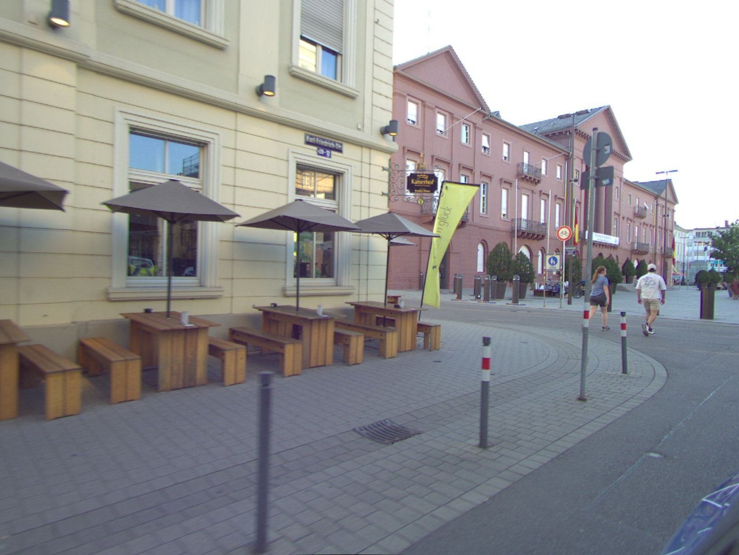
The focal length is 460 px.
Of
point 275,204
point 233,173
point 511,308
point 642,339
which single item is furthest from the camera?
point 511,308

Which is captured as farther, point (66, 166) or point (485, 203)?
point (485, 203)

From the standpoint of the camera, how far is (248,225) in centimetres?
743

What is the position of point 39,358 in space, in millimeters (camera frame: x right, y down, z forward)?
(-3559, 837, 4796)

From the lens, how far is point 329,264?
9808mm

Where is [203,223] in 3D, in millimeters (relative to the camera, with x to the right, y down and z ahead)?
(-2691, -849, 7302)

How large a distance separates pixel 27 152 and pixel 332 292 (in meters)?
5.29

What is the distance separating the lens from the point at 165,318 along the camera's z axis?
18.8ft

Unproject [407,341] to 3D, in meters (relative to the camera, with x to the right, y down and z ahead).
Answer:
(0.68, 1.11, 8.38)

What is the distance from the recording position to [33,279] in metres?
5.48

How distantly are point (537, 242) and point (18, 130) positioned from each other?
45590mm

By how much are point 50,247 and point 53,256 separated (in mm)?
116

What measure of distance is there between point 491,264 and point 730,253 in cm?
2586

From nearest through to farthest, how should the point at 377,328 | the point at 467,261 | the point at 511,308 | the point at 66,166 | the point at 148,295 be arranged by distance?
the point at 66,166, the point at 148,295, the point at 377,328, the point at 511,308, the point at 467,261

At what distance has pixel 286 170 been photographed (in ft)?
26.9

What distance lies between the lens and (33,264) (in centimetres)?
548

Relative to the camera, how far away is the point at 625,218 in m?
64.9

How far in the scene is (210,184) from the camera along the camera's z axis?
23.8 feet

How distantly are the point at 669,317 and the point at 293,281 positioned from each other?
12642 millimetres

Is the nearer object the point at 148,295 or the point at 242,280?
the point at 148,295

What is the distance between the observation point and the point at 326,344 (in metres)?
8.58

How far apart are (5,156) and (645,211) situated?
7800cm
